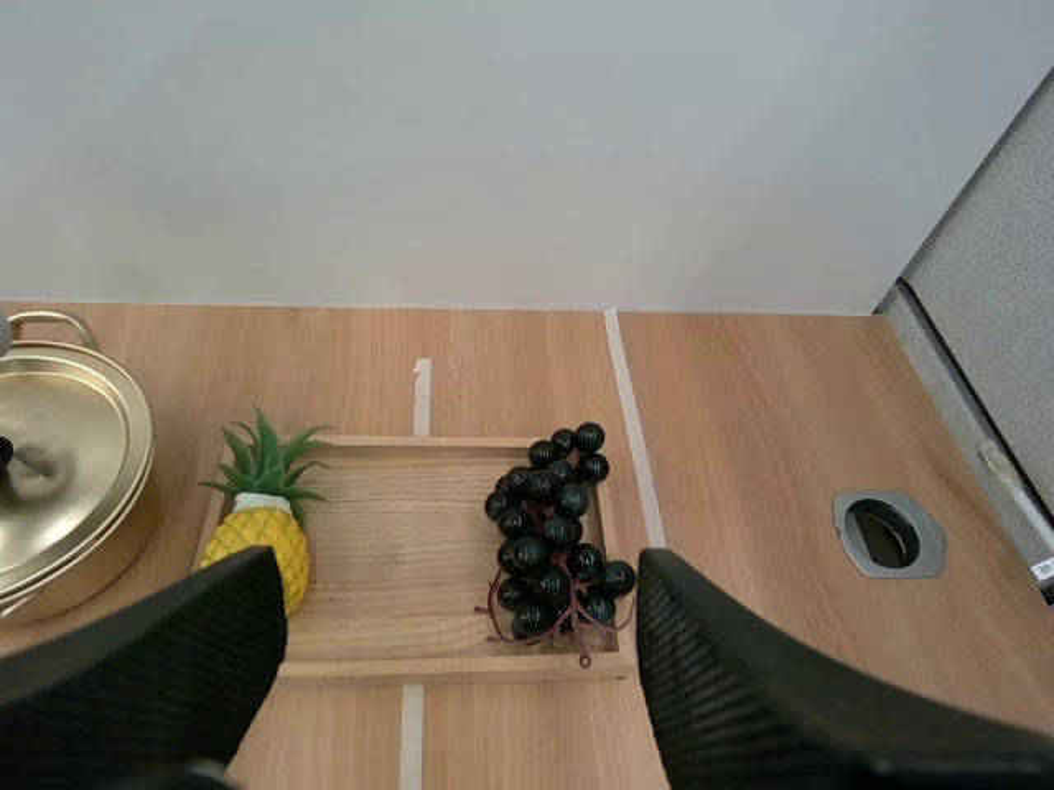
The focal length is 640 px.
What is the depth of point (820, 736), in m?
0.056
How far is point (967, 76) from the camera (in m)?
0.414
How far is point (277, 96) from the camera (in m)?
0.391
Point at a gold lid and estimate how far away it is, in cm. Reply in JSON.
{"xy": [74, 412], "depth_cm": 37.9}
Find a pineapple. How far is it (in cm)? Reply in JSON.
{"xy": [265, 517], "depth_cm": 35.9}
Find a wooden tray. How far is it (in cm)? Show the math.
Position in the image: (404, 542)
Edge pixels: (456, 681), (459, 438)
Apparent size = √((459 - 456)² + (681 - 438)²) = 243 px
Physical size ≈ 15.9 cm
Distance = focal length × physical size / apparent size = 640 × 15.9 / 243 = 41.9 cm
